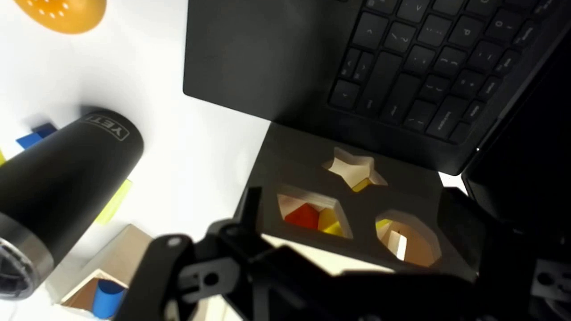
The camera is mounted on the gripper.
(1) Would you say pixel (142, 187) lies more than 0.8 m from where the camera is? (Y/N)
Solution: N
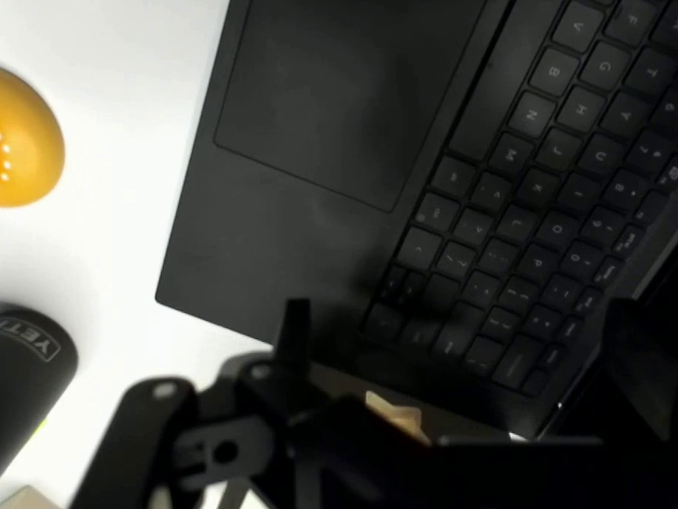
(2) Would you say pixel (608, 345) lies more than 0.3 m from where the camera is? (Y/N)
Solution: N
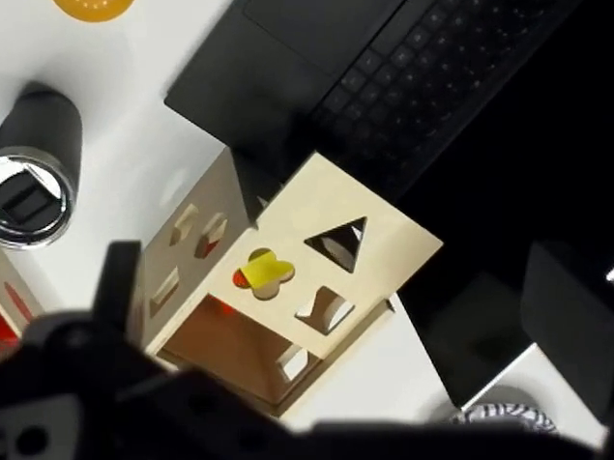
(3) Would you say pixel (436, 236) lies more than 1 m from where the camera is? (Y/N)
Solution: N
